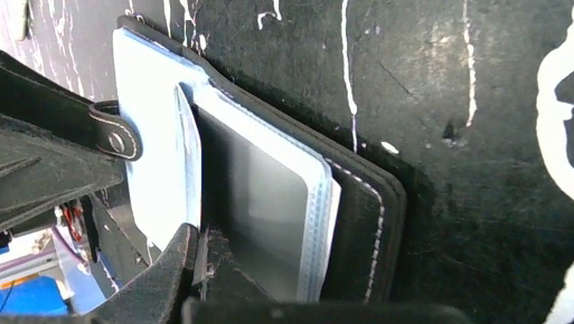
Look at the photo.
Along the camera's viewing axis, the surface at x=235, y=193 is 14.7 cm out.
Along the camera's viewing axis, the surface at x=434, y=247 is 9.9 cm out.
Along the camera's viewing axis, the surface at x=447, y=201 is 9.4 cm out.
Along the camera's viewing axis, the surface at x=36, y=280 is 82.6 cm out.
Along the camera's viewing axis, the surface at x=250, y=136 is 13.2 cm out.
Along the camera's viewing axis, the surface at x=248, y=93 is 14.0 cm out.
